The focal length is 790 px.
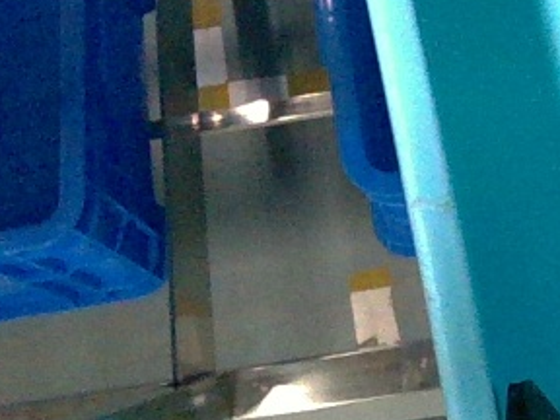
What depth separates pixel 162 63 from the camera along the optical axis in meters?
0.639

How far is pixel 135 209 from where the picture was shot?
1.871 ft

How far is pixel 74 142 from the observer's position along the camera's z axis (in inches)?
19.78

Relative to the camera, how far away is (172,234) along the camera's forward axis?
2.012ft

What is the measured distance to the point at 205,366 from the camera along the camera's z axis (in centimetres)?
58.7

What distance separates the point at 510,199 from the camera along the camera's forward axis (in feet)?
0.531

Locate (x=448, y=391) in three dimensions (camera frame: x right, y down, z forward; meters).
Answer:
(0.015, 0.017, 0.072)

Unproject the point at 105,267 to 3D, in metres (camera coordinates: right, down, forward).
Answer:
(-0.115, 0.039, 0.562)

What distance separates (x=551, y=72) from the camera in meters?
0.168

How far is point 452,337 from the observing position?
0.082 m

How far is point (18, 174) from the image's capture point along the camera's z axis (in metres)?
0.649

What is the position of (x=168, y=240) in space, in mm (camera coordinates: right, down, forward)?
(-81, 23, 613)

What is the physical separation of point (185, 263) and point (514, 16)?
469 millimetres

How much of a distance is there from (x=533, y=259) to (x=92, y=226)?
0.387 metres
